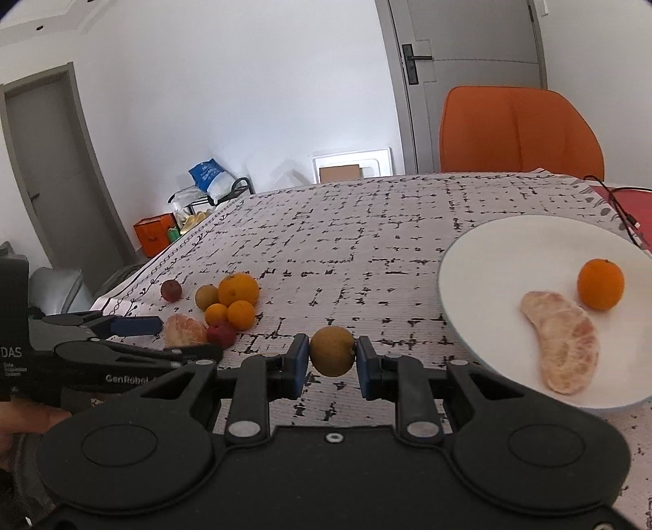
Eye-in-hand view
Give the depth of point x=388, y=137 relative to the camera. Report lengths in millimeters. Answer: 1573mm.
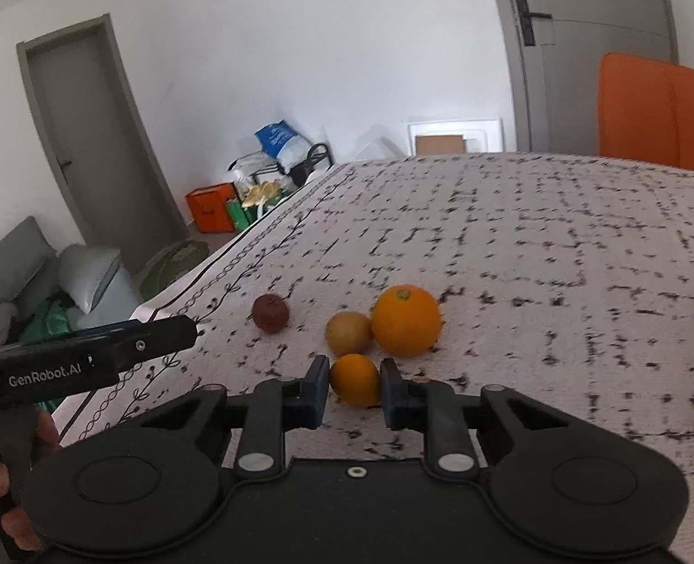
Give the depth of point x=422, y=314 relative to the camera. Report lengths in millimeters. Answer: 166mm.
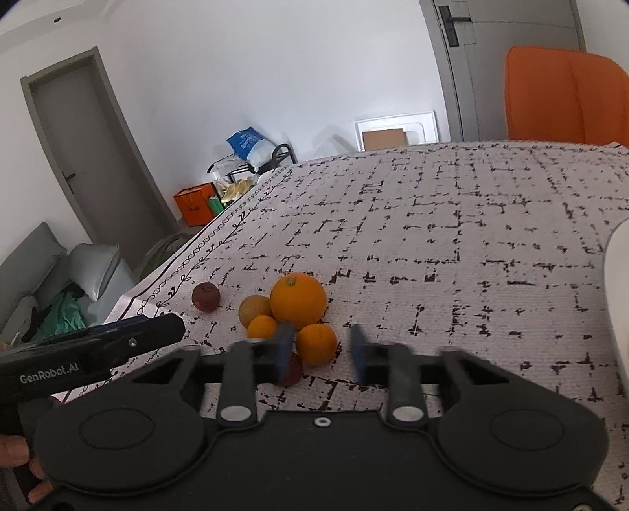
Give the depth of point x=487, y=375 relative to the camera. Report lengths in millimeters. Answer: 70mm.
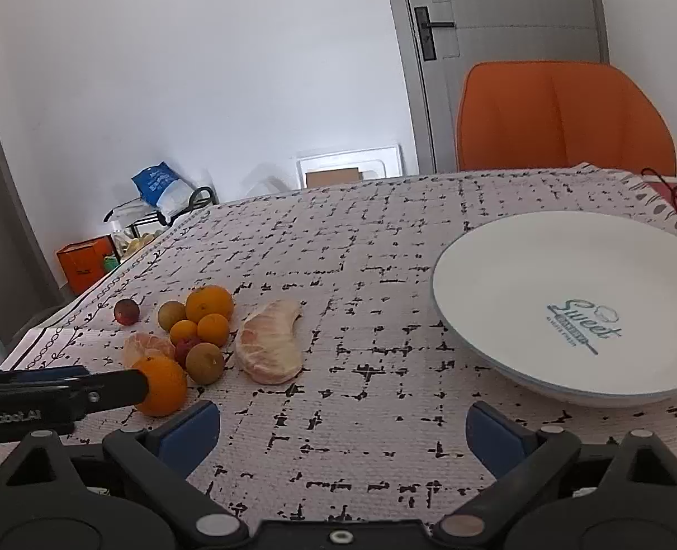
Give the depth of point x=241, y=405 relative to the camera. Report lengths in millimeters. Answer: 238mm.
